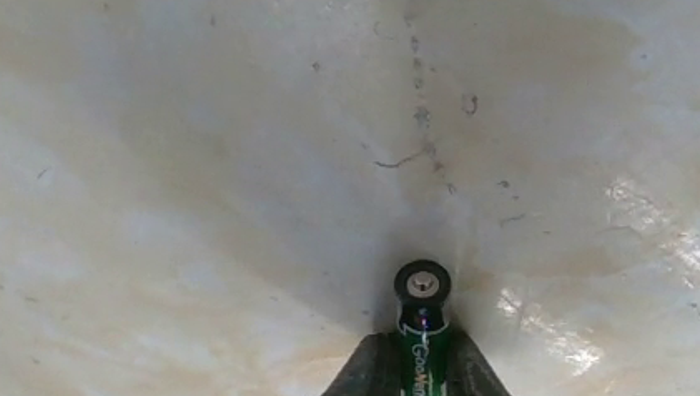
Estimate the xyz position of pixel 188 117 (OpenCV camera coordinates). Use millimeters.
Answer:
(-24, -12, 116)

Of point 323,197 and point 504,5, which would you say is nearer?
point 504,5

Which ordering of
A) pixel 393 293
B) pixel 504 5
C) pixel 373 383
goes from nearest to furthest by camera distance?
pixel 504 5, pixel 373 383, pixel 393 293

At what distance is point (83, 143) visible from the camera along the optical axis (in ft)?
0.411

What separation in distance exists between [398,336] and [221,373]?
0.179ft

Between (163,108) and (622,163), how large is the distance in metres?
0.070

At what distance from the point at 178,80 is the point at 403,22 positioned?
3.6 centimetres

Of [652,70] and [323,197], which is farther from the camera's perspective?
[323,197]

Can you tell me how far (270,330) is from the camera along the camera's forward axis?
0.156 metres

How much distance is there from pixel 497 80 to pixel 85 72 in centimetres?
6.1

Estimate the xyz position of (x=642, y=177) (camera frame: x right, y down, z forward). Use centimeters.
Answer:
(4.3, -0.3, 10.2)

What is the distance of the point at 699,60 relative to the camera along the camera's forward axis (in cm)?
8.7

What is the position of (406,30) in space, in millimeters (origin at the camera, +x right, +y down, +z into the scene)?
(8, -22, 95)

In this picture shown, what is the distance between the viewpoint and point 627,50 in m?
0.089

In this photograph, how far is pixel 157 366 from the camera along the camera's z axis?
0.588ft

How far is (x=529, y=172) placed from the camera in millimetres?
107

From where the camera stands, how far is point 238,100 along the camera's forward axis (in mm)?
110

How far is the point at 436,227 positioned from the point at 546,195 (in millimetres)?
20

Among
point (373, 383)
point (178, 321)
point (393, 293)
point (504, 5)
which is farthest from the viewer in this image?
point (178, 321)

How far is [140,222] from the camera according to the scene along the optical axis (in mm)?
138

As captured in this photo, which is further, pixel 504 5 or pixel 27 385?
pixel 27 385

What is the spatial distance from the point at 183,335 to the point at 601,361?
0.092m

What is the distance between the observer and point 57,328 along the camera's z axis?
0.175 m
